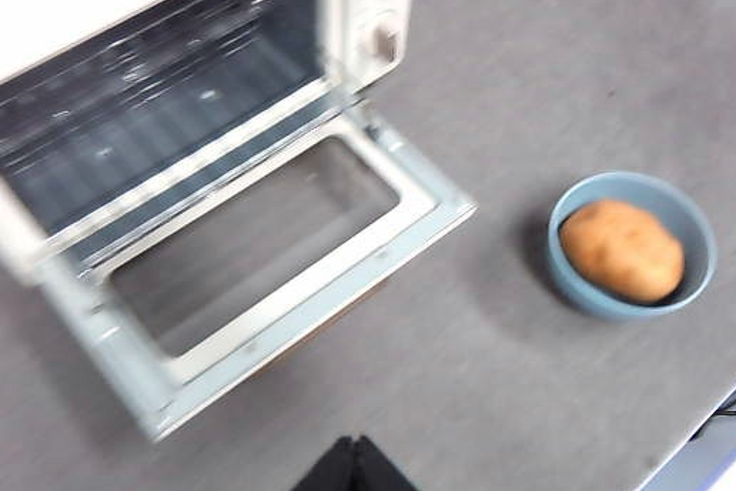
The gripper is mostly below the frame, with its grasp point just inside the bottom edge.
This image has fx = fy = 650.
1. Am I, at my fingertips, closer than 11 inches to the smooth orange-brown oval potato at [616, 241]?
A: No
B: Yes
A
